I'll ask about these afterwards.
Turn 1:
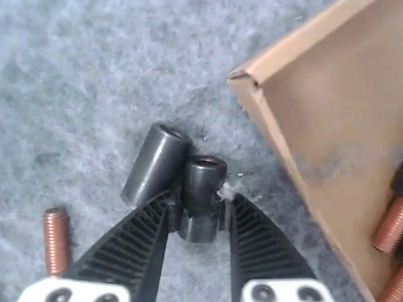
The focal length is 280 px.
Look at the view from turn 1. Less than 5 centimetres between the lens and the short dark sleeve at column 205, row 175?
no
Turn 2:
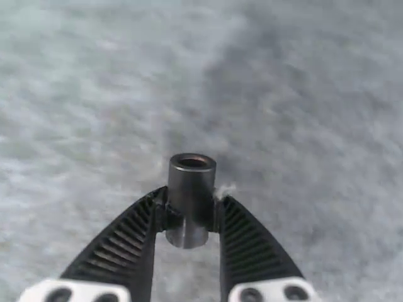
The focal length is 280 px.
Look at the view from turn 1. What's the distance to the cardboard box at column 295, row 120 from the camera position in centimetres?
11.7 centimetres
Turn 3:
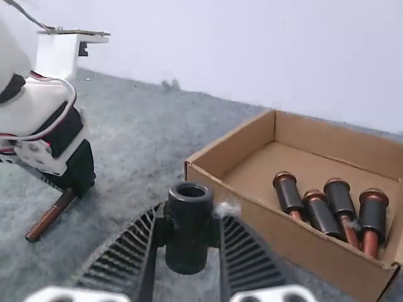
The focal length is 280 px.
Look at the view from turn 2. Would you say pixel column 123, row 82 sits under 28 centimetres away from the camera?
yes
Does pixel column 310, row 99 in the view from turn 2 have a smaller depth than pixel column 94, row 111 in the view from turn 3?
yes
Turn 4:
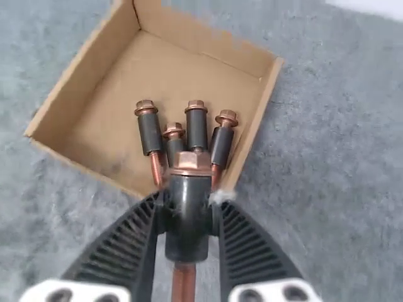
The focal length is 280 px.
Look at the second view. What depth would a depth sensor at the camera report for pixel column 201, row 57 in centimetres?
11.4 centimetres
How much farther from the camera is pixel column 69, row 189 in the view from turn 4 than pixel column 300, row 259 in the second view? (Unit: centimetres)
8.7 centimetres
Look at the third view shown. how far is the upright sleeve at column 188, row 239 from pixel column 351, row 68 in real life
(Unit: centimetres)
34.5 centimetres
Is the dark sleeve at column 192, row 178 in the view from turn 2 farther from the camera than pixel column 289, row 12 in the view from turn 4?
no
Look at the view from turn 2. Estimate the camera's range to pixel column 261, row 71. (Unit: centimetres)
11.6 centimetres
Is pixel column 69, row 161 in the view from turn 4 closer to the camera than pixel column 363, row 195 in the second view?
no
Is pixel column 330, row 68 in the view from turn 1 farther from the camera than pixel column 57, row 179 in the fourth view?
no
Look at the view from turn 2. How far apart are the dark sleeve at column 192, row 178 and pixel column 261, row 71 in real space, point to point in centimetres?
5.2 centimetres
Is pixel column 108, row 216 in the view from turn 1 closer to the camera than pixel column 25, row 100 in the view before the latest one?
yes
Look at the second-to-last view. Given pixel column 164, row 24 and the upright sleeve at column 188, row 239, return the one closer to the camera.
the upright sleeve at column 188, row 239
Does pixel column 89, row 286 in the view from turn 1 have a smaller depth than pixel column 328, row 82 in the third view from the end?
yes
